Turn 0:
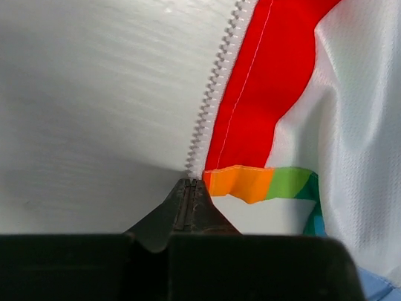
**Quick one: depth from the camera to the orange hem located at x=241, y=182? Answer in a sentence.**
Measured from the camera, the orange hem located at x=241, y=182 is 164 mm away.

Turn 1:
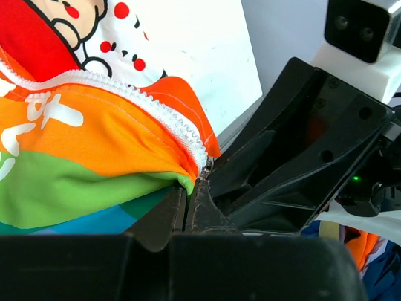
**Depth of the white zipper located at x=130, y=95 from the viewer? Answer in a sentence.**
The estimated depth of the white zipper located at x=130, y=95 from the camera is 136 mm.

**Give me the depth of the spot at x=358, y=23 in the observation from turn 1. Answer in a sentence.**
The spot at x=358, y=23 in the observation from turn 1 lies at roughly 170 mm from the camera.

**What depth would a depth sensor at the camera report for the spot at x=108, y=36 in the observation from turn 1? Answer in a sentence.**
Seen from the camera, the spot at x=108, y=36 in the observation from turn 1 lies at a depth of 245 mm.

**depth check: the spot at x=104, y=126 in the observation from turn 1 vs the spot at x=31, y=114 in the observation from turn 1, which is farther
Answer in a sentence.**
As for the spot at x=104, y=126 in the observation from turn 1 and the spot at x=31, y=114 in the observation from turn 1, the farther away is the spot at x=31, y=114 in the observation from turn 1.

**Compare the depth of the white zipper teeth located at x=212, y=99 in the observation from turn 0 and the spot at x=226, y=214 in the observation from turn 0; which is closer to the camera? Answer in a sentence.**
Checking the white zipper teeth located at x=212, y=99 in the observation from turn 0 against the spot at x=226, y=214 in the observation from turn 0, the one with less depth is the white zipper teeth located at x=212, y=99 in the observation from turn 0.

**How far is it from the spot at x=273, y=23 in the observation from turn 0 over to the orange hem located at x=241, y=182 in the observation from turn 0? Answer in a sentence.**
The spot at x=273, y=23 in the observation from turn 0 and the orange hem located at x=241, y=182 in the observation from turn 0 are 82 mm apart.

